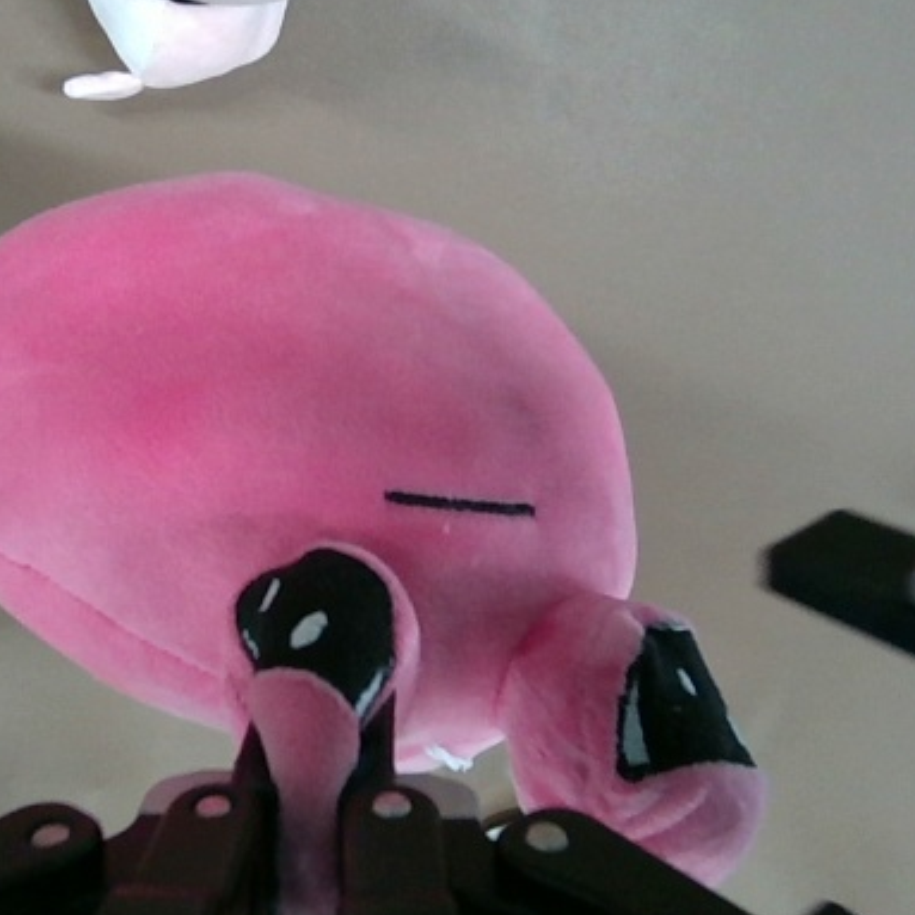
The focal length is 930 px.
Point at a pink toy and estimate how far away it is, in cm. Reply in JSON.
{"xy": [261, 440], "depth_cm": 18.3}
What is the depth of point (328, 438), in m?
0.183
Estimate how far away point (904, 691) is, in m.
0.790
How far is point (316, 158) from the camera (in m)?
0.475
